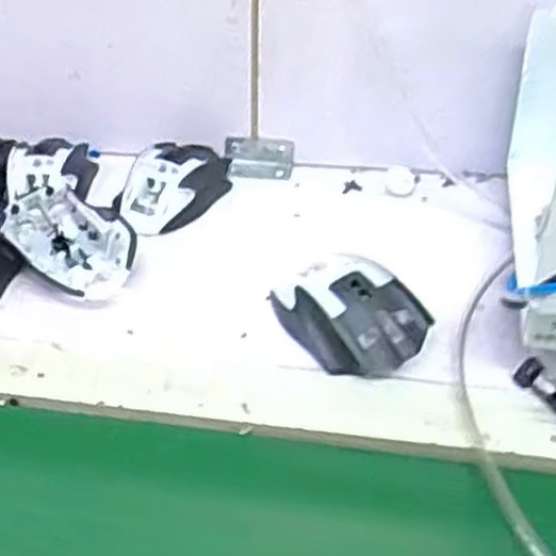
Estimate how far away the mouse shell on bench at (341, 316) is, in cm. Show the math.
Opposite edges: (306, 264), (405, 363)
Actual span ≈ 9.1 cm
Apparent span = √((405 − 306)² + (363 − 264)²) = 140 px
Focal length ≈ 790 px
Distance from the camera = focal length × actual span ÷ apparent span = 790 × 9.1 ÷ 140 = 51.4 cm
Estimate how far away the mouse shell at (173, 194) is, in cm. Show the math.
Opposite edges: (122, 188), (231, 188)
Actual span ≈ 8.9 cm
Apparent span = 231 − 122 = 109 px
Distance from the camera = focal length × actual span ÷ apparent span = 790 × 8.9 ÷ 109 = 64.5 cm
